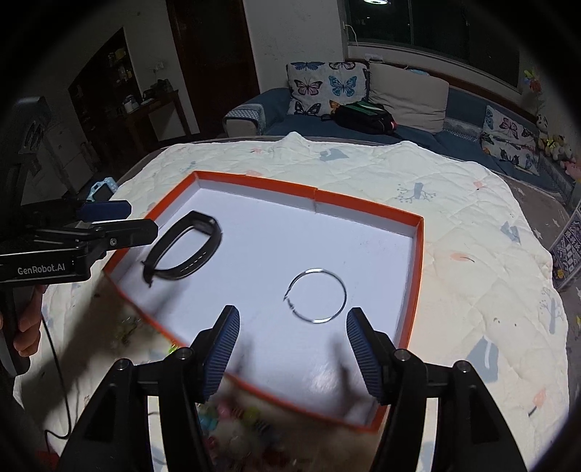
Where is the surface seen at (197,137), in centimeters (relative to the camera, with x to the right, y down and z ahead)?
(-115.4, -140.4, 230.8)

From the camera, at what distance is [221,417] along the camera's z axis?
0.125 meters

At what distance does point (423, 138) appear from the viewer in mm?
1117

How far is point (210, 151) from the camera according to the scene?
40.6 cm

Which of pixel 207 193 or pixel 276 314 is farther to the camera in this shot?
pixel 207 193

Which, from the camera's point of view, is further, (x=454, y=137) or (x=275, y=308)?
(x=454, y=137)

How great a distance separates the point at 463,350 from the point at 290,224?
0.686 ft

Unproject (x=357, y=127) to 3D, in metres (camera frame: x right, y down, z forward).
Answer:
(0.405, -0.766, 1.187)

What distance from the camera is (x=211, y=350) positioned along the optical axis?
0.079 m

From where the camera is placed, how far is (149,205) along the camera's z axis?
0.312 metres

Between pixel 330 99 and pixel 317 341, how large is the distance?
1.682 meters

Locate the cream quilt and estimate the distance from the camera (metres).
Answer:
(472, 225), 0.205 metres

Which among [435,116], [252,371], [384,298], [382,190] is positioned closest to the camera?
[252,371]

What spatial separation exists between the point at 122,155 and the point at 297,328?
126.80 inches

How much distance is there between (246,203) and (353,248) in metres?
0.143

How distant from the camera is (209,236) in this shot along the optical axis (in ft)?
0.790

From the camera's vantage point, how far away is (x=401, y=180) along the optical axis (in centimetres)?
27.0

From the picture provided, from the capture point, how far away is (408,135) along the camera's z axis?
44.83 inches
